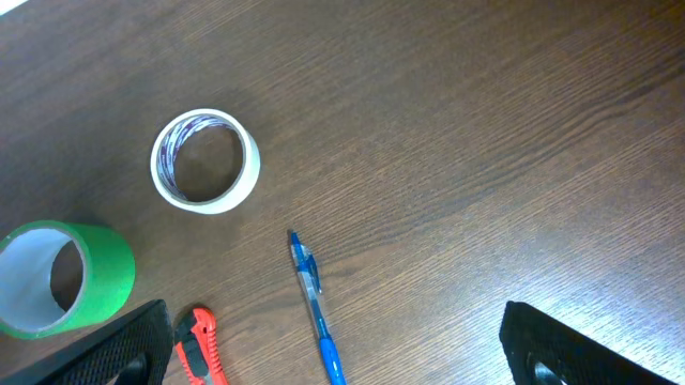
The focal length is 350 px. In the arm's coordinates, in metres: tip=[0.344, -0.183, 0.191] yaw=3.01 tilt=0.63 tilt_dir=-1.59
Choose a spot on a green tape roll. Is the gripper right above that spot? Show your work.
Green tape roll: pixel (34, 319)
Spot straight below the gripper: (358, 280)
Error right in the image ≈ -0.260 m
Error up in the image ≈ -0.033 m
Image right, in the arm's axes = (cos(yaw), sin(yaw)) = (cos(3.01), sin(3.01)) = (-0.991, 0.131)
Image up, in the arm's axes = (-sin(yaw), cos(yaw)) = (-0.131, -0.991)
Move = error right * image right + error up * image up = -0.260 * (-0.991, 0.131) + (-0.033) * (-0.131, -0.991) = (0.262, -0.001) m
New position = tip + move = (0.344, -0.183) + (0.262, -0.001) = (0.606, -0.184) m
Distance to move = sqrt(0.262^2 + (-0.001)^2) = 0.262 m
Lined up (within 0.02 m)? 0.262 >= 0.02, so no
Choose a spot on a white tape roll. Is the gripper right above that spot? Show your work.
White tape roll: pixel (200, 118)
Spot straight below the gripper: (358, 280)
Error right in the image ≈ -0.141 m
Error up in the image ≈ 0.141 m
Image right, in the arm's axes = (cos(yaw), sin(yaw)) = (cos(3.01), sin(3.01)) = (-0.991, 0.131)
Image up, in the arm's axes = (-sin(yaw), cos(yaw)) = (-0.131, -0.991)
Move = error right * image right + error up * image up = -0.141 * (-0.991, 0.131) + 0.141 * (-0.131, -0.991) = (0.121, -0.158) m
New position = tip + move = (0.344, -0.183) + (0.121, -0.158) = (0.465, -0.341) m
Distance to move = sqrt(0.121^2 + (-0.158)^2) = 0.199 m
Lined up (within 0.02 m)? 0.199 >= 0.02, so no
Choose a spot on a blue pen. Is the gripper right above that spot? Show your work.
Blue pen: pixel (305, 263)
Spot straight below the gripper: (358, 280)
Error right in the image ≈ -0.044 m
Error up in the image ≈ 0.013 m
Image right, in the arm's axes = (cos(yaw), sin(yaw)) = (cos(3.01), sin(3.01)) = (-0.991, 0.131)
Image up, in the arm's axes = (-sin(yaw), cos(yaw)) = (-0.131, -0.991)
Move = error right * image right + error up * image up = -0.044 * (-0.991, 0.131) + 0.013 * (-0.131, -0.991) = (0.042, -0.019) m
New position = tip + move = (0.344, -0.183) + (0.042, -0.019) = (0.386, -0.202) m
Distance to move = sqrt(0.042^2 + (-0.019)^2) = 0.046 m
Lined up (within 0.02 m)? 0.046 >= 0.02, so no
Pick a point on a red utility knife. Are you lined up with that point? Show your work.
Red utility knife: pixel (196, 330)
Spot straight below the gripper: (358, 280)
Error right in the image ≈ -0.134 m
Error up in the image ≈ -0.042 m
Image right, in the arm's axes = (cos(yaw), sin(yaw)) = (cos(3.01), sin(3.01)) = (-0.991, 0.131)
Image up, in the arm's axes = (-sin(yaw), cos(yaw)) = (-0.131, -0.991)
Move = error right * image right + error up * image up = -0.134 * (-0.991, 0.131) + (-0.042) * (-0.131, -0.991) = (0.138, 0.024) m
New position = tip + move = (0.344, -0.183) + (0.138, 0.024) = (0.482, -0.159) m
Distance to move = sqrt(0.138^2 + 0.024^2) = 0.140 m
Lined up (within 0.02 m)? 0.140 >= 0.02, so no
